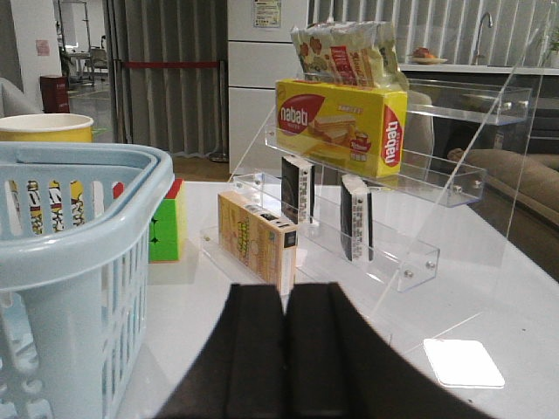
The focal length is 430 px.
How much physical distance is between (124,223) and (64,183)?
19.5 centimetres

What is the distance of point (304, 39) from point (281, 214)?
0.228 meters

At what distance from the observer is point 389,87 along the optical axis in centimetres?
48.7

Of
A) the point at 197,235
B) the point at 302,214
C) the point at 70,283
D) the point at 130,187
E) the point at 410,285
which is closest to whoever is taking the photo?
the point at 70,283

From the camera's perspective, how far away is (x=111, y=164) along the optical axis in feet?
1.307

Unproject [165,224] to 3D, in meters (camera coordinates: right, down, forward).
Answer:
(-0.145, 0.033, 0.562)

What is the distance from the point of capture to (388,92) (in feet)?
1.455

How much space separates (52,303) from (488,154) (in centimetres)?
37.5

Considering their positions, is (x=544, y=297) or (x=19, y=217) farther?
(x=544, y=297)

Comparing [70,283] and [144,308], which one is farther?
[144,308]

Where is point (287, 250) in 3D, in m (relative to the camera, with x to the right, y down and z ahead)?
(0.012, 0.058, 0.483)

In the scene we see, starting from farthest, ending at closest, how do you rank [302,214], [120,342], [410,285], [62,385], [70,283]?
[302,214]
[410,285]
[120,342]
[62,385]
[70,283]

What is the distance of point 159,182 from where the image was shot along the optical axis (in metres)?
0.319

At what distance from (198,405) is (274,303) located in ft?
0.117

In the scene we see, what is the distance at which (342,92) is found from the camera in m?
0.480

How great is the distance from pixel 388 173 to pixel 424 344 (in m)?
0.181

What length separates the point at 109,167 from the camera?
0.397m

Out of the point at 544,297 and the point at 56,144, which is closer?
the point at 56,144

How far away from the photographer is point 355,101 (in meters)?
0.468

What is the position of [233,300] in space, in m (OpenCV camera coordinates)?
(-0.010, 0.024, 0.104)

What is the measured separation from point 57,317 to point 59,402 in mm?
64

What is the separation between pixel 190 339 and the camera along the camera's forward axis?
0.432 m

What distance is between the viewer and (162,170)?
13.35 inches
